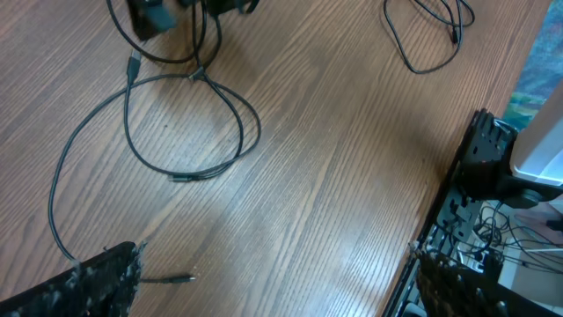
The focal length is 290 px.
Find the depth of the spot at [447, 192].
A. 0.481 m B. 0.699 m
A
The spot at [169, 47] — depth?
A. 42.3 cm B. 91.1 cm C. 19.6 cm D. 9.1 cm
A
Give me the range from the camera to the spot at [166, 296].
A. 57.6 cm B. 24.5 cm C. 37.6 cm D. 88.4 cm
C
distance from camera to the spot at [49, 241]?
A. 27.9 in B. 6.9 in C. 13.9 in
C
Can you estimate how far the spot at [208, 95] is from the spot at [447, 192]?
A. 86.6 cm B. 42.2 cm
B
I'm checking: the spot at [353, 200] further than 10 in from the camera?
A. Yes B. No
A
